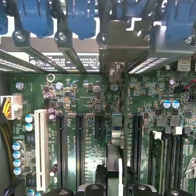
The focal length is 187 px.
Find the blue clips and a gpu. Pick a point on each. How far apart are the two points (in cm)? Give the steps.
Blue clips: at (81, 16), depth: about 7.6 cm
Gpu: at (113, 186), depth: about 13.0 cm
Offset across the image: about 9.2 cm
Depth offset = 13.0 - 7.6 = 5.4 cm
Total distance = sqrt(offset across the image^2 + depth offset^2) = sqrt(9.2^2 + 5.4^2) = 10.7 cm
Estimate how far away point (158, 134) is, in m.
0.188
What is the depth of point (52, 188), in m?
0.208
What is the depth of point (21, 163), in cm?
20.1
